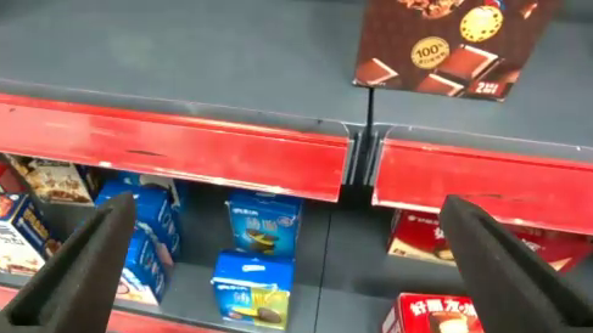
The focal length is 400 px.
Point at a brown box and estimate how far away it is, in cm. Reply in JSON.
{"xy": [447, 48], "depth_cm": 20.7}
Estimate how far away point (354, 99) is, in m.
0.230
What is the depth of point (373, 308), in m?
0.574
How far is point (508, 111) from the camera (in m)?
0.219
